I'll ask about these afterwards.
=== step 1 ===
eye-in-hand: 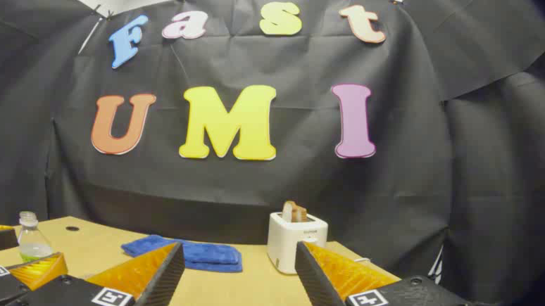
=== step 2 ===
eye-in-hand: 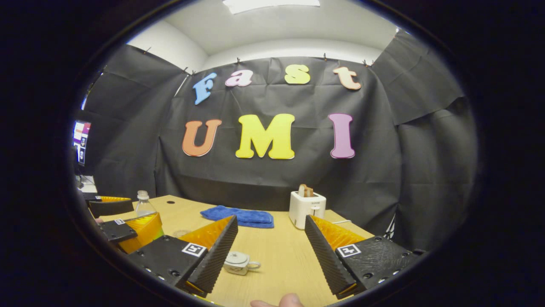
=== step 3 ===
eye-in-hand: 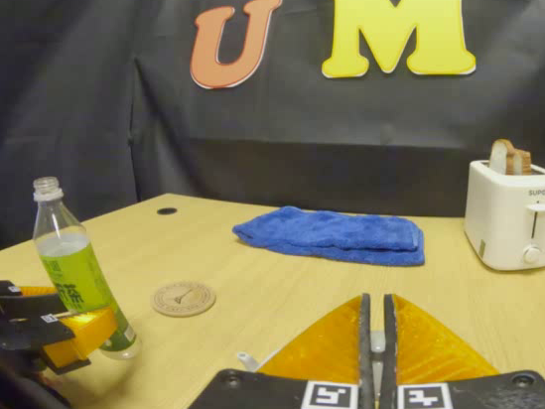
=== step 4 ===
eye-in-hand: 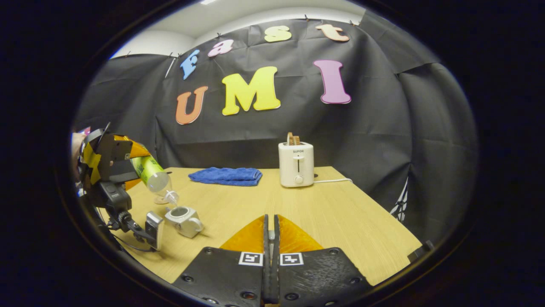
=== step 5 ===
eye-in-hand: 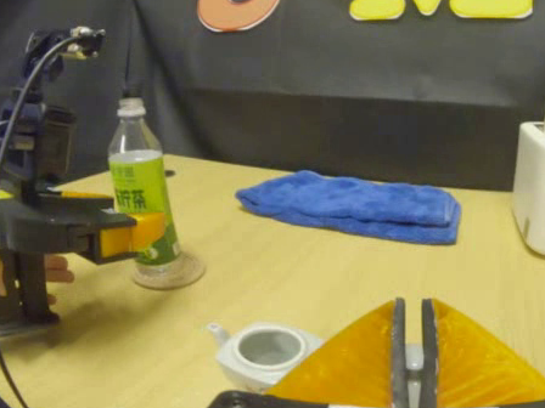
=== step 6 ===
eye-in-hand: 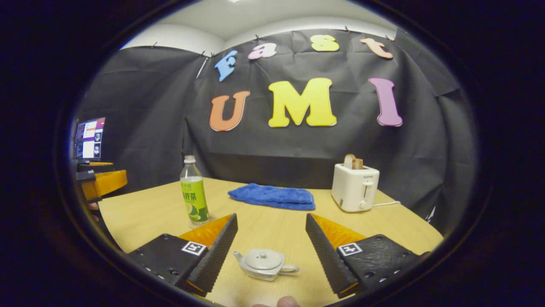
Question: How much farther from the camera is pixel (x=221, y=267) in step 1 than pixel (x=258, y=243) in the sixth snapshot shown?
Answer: 27.5 cm

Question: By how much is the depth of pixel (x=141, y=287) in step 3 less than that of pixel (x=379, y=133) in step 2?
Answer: 20.8 cm

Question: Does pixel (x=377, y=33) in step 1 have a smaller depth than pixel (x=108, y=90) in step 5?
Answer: yes

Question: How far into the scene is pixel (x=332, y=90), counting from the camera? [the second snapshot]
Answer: around 79.2 cm

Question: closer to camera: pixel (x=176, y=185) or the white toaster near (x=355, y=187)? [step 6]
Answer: the white toaster near (x=355, y=187)

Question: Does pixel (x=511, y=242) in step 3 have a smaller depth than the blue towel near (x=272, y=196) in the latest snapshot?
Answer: yes

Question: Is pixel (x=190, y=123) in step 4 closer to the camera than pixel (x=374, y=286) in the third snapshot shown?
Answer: no

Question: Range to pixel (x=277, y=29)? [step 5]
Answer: around 78.0 cm

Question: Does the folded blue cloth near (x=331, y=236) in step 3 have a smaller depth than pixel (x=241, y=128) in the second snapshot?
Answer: yes

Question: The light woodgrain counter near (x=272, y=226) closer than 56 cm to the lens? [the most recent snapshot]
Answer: yes

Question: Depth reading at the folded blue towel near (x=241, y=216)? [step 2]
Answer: around 59.5 cm

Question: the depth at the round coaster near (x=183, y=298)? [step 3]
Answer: around 42.7 cm

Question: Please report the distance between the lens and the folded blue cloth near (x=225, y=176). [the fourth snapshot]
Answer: around 58.4 cm

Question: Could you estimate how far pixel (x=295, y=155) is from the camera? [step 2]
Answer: around 77.8 cm

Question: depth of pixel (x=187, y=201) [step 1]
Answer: around 74.9 cm

